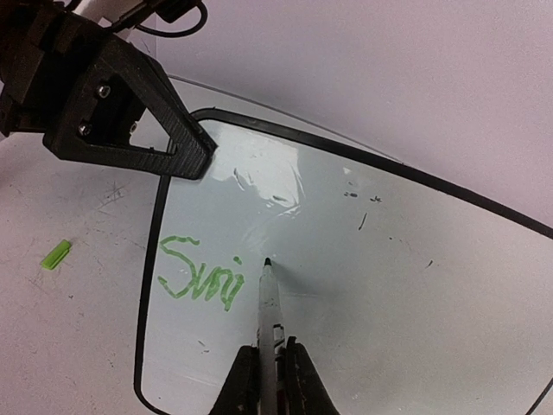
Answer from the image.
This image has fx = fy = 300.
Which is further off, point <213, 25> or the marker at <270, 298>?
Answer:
Point <213, 25> lies farther out.
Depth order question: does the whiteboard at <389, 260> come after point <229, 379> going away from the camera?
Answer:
yep
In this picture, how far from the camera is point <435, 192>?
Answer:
Point <435, 192> sits about 120 mm away.
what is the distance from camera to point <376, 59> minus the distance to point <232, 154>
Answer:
Roughly 355 mm.
